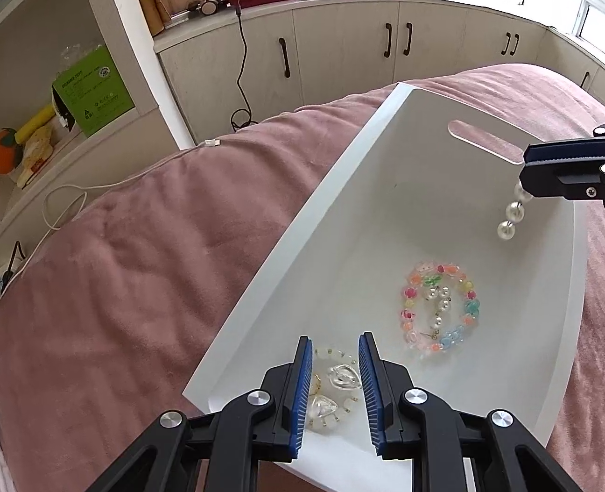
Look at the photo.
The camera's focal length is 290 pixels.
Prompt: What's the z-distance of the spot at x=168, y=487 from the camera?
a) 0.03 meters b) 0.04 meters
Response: b)

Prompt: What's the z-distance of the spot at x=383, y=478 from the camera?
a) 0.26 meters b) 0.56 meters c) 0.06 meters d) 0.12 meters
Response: d)

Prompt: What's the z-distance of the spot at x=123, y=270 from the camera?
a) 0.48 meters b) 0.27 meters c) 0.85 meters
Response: b)

